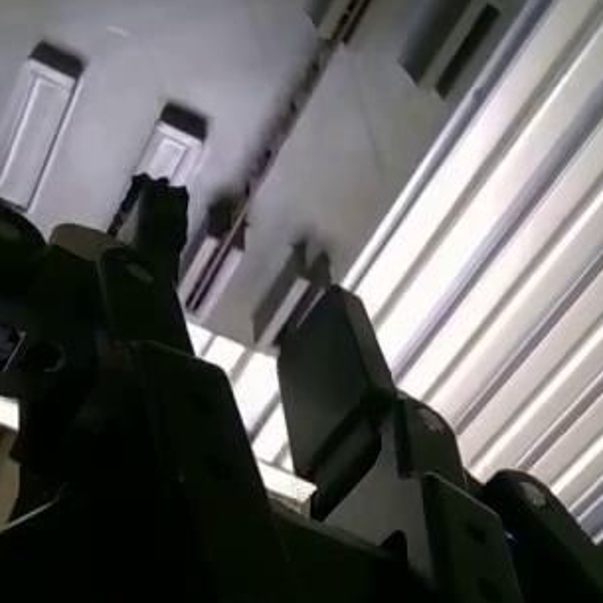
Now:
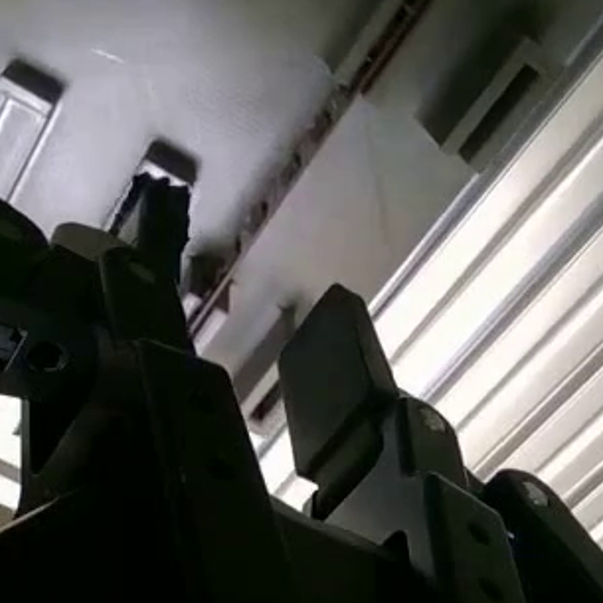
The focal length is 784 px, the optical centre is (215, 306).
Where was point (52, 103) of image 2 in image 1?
[75, 79]
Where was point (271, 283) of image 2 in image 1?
[282, 223]
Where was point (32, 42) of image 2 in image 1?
[54, 26]
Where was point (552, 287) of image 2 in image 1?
[540, 207]
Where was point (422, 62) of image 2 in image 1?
[398, 11]
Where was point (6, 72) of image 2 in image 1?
[34, 54]
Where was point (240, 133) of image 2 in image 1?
[241, 90]
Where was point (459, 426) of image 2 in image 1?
[467, 343]
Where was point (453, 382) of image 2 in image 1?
[458, 303]
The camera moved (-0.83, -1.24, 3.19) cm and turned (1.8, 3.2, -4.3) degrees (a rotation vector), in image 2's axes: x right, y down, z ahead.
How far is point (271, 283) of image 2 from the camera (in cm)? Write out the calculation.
In image 1: (282, 223)
Lens distortion: small
Without the rotation = (282, 223) rotated by (-1.8, -3.2, 4.3) degrees = (243, 252)
Disparity in y = 252 - 283 = -31 px
Pixels from centre = 252 - 306 = -54 px
Depth = (focal length * move down - pixels from centre * move ahead) / disparity = (784 * (-1.24) - (-54) * 3.19) / (-31) = (-972.16 - (-172.26)) / (-31) = -799.9 / (-31) = 25.8 cm
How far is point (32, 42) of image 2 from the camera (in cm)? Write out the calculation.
In image 1: (54, 26)
Lens distortion: small
Without the rotation = (54, 26) rotated by (-1.8, -3.2, 4.3) degrees = (31, 37)
Disparity in y = 37 - 42 = -5 px, too small to triangulate
Depth by eye ≈ 22.3 cm
